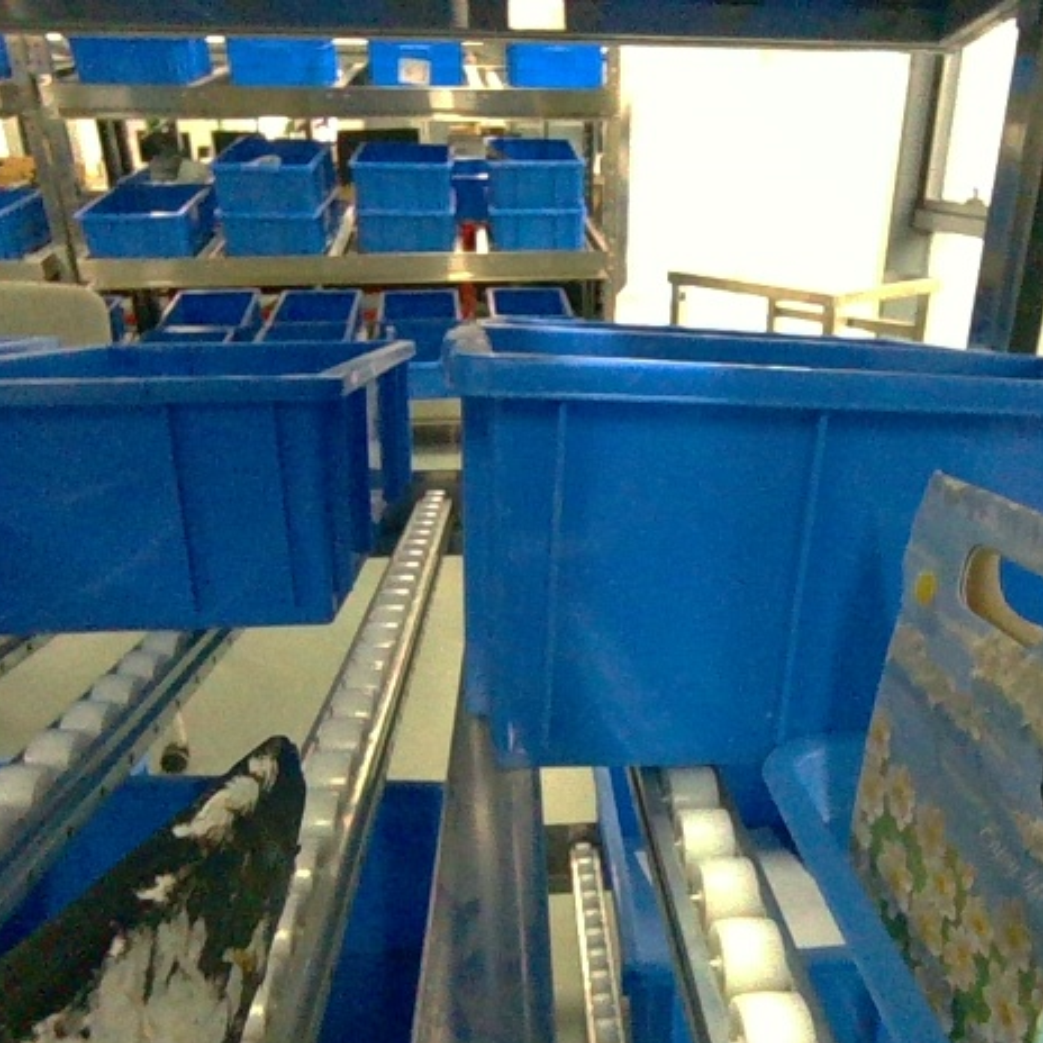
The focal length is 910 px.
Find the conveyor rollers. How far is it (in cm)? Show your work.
Location: (731, 947)
Endpoints: (672, 951), (778, 907)
Apparent size = √((778 − 672)² + (951 − 907)²) = 115 px
Real size ≈ 4.3 cm
Distance from the camera = focal length × real size / apparent size = 910 × 4.3 / 115 = 34.0 cm
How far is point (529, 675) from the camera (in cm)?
37.1
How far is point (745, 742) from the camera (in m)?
0.40
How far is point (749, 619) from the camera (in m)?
0.38
